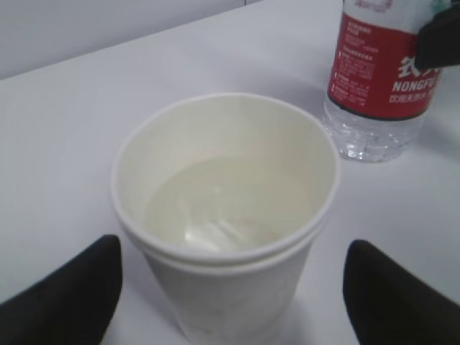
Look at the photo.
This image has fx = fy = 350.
How wide is the red bottle label at pixel 377,83 where the fingers would close on it?
Answer:
0.058 m
the depth at the red bottle label at pixel 377,83?
Answer:
Roughly 0.198 m from the viewpoint.
